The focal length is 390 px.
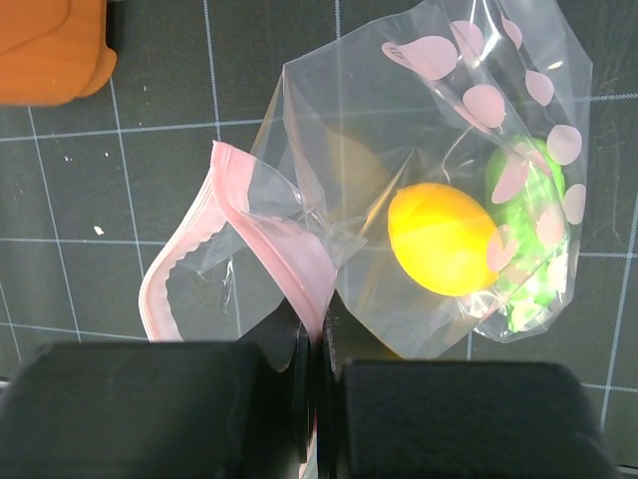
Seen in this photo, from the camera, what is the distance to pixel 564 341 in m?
0.305

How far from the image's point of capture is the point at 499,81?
0.288 meters

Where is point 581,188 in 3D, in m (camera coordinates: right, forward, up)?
(0.186, 0.275, 0.036)

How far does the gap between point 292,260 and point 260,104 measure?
0.236m

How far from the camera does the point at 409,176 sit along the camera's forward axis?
1.066ft

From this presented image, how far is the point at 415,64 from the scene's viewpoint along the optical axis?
30.6 cm

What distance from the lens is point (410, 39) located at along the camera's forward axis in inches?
11.88

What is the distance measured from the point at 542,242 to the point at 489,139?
0.286 ft

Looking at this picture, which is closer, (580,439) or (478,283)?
(580,439)

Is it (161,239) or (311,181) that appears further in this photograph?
(161,239)

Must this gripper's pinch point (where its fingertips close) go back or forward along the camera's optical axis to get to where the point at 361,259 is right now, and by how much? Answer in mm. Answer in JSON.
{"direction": "forward", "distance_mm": 193}

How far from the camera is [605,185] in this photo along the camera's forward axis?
27.0 centimetres

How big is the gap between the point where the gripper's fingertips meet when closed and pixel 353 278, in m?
0.201

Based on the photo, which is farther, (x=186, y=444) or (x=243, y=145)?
(x=243, y=145)

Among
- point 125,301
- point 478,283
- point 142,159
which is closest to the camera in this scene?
point 478,283

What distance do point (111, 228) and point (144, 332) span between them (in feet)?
0.386

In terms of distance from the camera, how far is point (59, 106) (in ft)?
1.227

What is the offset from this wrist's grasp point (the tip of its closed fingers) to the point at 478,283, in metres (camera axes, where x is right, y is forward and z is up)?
(0.116, 0.131, -0.014)

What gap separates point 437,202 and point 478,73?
102mm

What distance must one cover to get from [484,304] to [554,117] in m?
0.150

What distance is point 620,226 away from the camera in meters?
0.275

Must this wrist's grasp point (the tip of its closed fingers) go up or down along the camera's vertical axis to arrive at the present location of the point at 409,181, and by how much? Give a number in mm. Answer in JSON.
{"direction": "up", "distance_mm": 66}

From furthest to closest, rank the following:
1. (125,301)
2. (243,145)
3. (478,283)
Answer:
1. (125,301)
2. (243,145)
3. (478,283)

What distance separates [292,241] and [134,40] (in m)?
0.313

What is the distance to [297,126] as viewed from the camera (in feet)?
1.127

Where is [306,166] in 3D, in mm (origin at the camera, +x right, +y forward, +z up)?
(-13, 350, 65)

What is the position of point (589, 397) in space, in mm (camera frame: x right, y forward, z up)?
(217, 311, -128)
